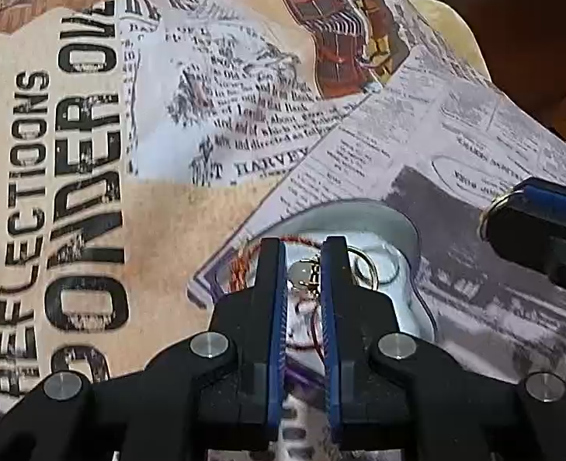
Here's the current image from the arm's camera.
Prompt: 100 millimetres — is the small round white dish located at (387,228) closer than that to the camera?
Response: No.

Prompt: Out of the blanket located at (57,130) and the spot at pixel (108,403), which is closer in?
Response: The spot at pixel (108,403).

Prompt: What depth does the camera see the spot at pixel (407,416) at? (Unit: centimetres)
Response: 7.3 centimetres.

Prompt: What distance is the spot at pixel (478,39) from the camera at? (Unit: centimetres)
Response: 158.4 centimetres.

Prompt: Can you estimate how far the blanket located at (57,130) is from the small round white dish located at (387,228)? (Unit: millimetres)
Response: 199 millimetres.

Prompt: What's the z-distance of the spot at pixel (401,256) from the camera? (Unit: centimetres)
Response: 22.3 centimetres.

